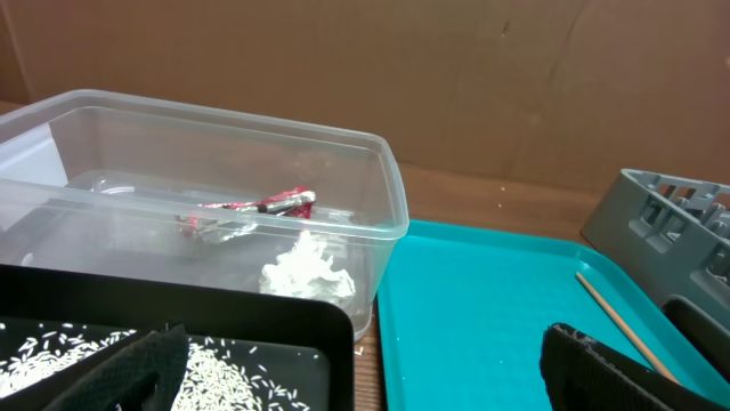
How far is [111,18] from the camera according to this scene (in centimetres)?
51.4

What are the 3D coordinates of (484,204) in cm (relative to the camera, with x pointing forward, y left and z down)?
(55.8, -17.8, -0.2)

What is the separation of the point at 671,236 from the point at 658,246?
0.056ft

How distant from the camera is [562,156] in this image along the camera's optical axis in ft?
2.09

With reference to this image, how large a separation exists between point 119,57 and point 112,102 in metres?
0.24

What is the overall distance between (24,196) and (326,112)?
417 mm

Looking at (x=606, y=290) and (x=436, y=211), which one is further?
(x=436, y=211)

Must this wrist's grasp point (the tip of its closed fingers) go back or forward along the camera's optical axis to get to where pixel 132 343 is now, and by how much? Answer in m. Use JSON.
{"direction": "back", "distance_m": 0.020}

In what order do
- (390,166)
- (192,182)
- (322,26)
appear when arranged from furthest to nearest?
(322,26) > (192,182) > (390,166)

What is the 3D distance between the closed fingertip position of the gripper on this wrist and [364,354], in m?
0.21

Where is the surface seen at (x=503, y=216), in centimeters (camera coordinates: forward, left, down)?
(53.8, -20.0, 1.4)

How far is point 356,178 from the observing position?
0.42 meters

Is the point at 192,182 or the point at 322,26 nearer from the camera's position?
the point at 192,182

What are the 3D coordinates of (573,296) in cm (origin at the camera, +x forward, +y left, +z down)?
(40.0, -22.5, 9.7)

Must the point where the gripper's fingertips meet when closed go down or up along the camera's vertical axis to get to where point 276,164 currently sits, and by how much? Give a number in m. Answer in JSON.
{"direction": "up", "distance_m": 0.079}

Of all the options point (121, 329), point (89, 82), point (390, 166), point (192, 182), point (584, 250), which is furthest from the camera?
point (89, 82)

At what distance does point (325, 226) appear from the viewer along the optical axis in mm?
245

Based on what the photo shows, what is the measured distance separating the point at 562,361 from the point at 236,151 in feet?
1.23

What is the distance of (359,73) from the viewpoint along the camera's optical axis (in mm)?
556

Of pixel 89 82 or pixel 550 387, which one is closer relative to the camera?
pixel 550 387

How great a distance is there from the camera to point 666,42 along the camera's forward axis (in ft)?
1.79

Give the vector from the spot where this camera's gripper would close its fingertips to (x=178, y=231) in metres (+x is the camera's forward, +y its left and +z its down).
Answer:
(0.148, 0.123, -0.017)

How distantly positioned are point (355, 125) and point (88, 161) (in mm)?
357

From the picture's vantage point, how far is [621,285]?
1.396ft

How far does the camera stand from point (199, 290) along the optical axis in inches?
10.06

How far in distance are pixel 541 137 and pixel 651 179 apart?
0.17m

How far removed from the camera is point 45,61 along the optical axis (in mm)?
543
